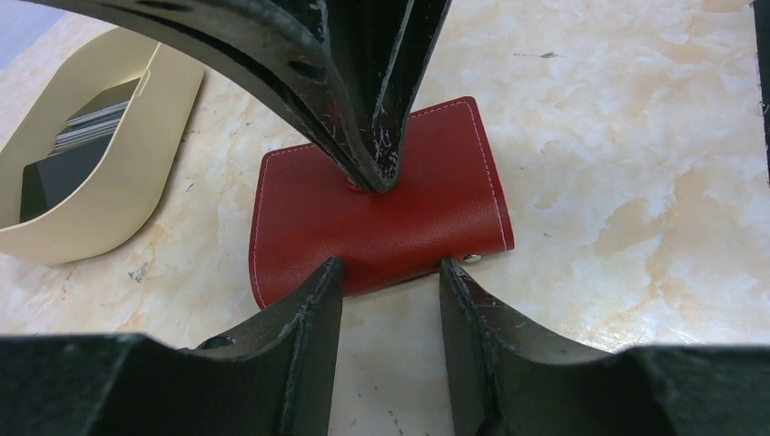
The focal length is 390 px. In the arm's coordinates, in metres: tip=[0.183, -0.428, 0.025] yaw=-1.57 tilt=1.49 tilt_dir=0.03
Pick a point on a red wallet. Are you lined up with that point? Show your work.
Red wallet: pixel (439, 218)
Spot straight below the gripper: (391, 269)
Offset right in the image ≈ 0.022 m
Offset up in the image ≈ 0.014 m
Image right, in the arm's axes = (cos(yaw), sin(yaw)) = (cos(-1.57), sin(-1.57)) = (0.001, -1.000)
Image up, in the arm's axes = (-sin(yaw), cos(yaw)) = (1.000, 0.001)
Move = offset right * image right + offset up * image up = 0.022 * (0.001, -1.000) + 0.014 * (1.000, 0.001) = (0.014, -0.022) m
Goal = tip + move = (0.183, -0.428) + (0.014, -0.022) = (0.197, -0.450) m
Distance to move = sqrt(0.014^2 + (-0.022)^2) = 0.026 m
Lined up (within 0.02 m)? 0.026 >= 0.02, so no
